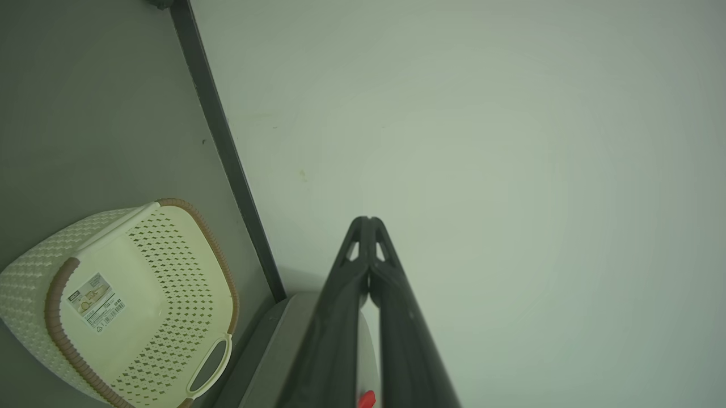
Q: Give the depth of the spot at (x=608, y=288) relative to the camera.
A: Its depth is about 0.612 m.
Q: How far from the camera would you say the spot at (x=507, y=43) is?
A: I'd estimate 0.445 m.
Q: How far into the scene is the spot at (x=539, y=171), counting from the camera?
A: The depth is 0.513 m.
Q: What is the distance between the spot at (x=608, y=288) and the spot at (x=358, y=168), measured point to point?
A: It comes to 0.636 m.
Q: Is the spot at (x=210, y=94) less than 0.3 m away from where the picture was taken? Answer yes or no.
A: no
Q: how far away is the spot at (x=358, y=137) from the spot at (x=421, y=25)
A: Straight line: 0.221 m.
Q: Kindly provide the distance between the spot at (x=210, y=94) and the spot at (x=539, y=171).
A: It comes to 0.678 m.
